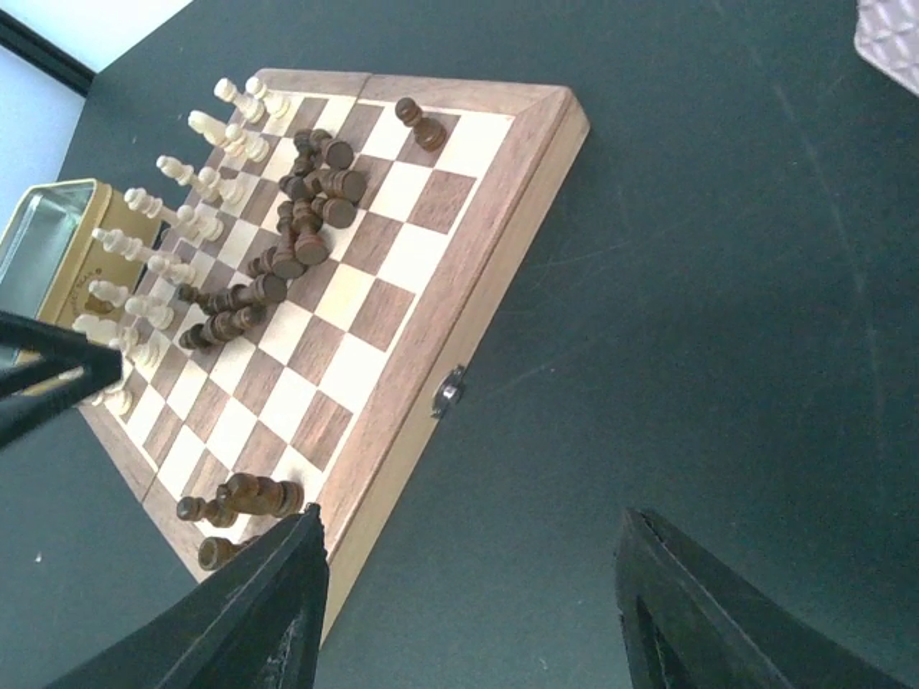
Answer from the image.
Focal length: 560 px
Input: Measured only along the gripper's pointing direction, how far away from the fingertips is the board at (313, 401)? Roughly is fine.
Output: Roughly 16 centimetres ahead of the tips.
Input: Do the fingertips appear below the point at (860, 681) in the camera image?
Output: No.
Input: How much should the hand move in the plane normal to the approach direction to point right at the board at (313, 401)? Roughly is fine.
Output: To line the gripper up with the board at (313, 401) in its own frame, it should move 7 centimetres left and 7 centimetres down.
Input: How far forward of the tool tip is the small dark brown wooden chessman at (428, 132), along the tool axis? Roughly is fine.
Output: That'd be 22 centimetres.
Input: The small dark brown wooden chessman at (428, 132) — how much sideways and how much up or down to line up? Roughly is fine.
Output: 2 centimetres left and 5 centimetres up in the tool frame.
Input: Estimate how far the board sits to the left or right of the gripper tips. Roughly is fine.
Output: 7 centimetres left, roughly.
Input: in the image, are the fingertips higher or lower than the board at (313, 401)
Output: In the image, the fingertips appear lower than the board at (313, 401).
